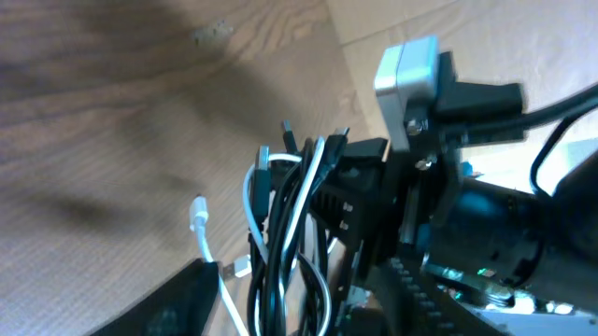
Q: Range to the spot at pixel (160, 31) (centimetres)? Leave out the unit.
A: 29.2
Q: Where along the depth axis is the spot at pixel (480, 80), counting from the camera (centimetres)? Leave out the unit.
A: 74.6
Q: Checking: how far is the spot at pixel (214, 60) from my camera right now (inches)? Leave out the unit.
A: 14.0
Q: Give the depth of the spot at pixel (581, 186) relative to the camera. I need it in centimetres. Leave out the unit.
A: 12.8
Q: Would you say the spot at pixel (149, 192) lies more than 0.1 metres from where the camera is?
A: Yes
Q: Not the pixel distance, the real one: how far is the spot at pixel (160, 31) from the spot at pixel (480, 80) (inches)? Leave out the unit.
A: 29.2
